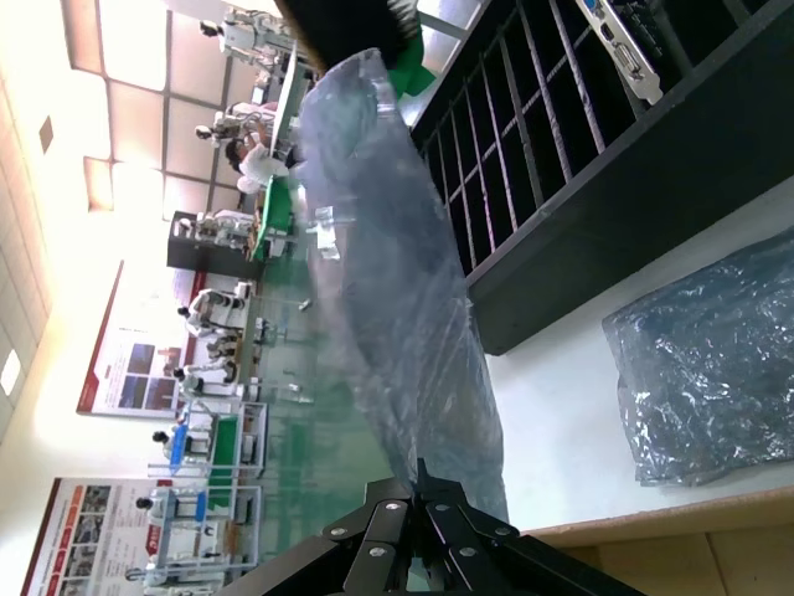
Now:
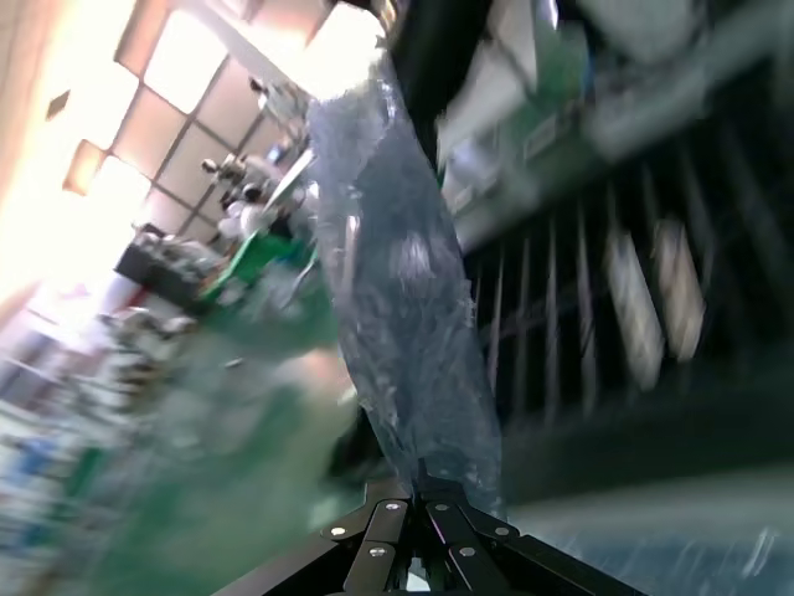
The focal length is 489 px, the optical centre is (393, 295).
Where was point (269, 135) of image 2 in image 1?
[245, 76]
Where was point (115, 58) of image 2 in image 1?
[73, 65]
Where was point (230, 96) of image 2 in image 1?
[190, 52]
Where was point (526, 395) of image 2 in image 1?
[541, 177]
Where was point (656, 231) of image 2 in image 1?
out of view
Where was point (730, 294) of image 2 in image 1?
out of view
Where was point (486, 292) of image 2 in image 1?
[479, 105]
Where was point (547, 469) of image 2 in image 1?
[584, 238]
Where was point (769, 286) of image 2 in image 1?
out of view
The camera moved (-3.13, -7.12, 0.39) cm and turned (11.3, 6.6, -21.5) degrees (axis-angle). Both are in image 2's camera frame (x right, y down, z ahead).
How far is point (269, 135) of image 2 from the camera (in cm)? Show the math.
In image 1: (245, 76)
Lens distortion: small
With the camera's turn undone = (245, 76) rotated by (-11.3, -6.6, 21.5) degrees = (267, 131)
Parallax in y = 131 - 135 = -4 px, too small to triangulate
Estimated depth ≈ 663.1 cm
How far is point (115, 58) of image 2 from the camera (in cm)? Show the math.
In image 1: (73, 65)
Lens distortion: small
With the camera's turn undone = (73, 65) rotated by (-11.3, -6.6, 21.5) degrees = (113, 54)
Parallax in y = 54 - 58 = -4 px, too small to triangulate
Estimated depth ≈ 598.2 cm
